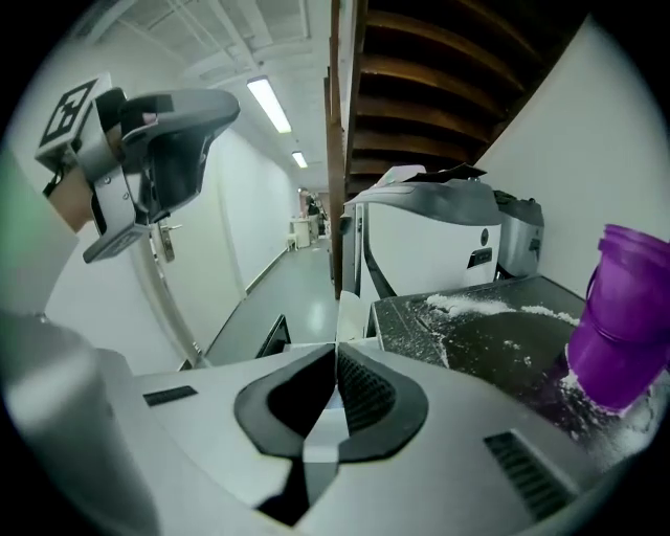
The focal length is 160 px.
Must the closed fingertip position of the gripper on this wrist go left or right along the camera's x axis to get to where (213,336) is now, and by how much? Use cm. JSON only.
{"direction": "left", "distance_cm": 118.5}

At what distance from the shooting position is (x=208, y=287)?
4.147 ft

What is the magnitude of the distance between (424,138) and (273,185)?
10.033 feet

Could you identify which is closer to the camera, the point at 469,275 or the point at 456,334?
the point at 456,334

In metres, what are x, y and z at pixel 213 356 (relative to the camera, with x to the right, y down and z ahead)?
(-1.068, 0.772, 1.036)

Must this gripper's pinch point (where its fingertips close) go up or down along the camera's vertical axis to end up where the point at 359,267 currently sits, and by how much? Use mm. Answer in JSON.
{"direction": "up", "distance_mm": 49}

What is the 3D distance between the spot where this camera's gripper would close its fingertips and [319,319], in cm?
152.8

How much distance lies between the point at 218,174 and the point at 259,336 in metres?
1.776

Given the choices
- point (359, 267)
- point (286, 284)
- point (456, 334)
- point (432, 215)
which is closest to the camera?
point (456, 334)

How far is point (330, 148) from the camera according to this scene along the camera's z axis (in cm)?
125.0

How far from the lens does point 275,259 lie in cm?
318.7

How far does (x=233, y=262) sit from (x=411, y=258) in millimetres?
1940

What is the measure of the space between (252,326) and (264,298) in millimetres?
517

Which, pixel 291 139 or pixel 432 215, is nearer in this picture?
pixel 432 215

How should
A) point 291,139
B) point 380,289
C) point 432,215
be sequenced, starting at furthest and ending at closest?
point 291,139 → point 380,289 → point 432,215

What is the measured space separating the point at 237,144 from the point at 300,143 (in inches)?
74.14

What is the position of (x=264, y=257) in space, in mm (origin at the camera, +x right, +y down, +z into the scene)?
(-1290, -169, 2628)

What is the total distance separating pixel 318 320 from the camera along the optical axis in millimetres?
1528

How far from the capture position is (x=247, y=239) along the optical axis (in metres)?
2.086

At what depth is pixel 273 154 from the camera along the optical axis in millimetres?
2964

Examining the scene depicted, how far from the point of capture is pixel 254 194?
2278 mm

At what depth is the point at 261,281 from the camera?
2413mm

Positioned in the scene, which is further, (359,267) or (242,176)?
(242,176)

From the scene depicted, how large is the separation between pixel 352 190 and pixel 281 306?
1.526m

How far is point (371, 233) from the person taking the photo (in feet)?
1.829

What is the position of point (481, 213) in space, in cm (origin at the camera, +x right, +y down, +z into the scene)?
(41.7, -15.6, 35.2)

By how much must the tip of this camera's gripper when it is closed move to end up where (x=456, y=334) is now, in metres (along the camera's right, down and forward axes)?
(0.160, 0.034, 0.058)
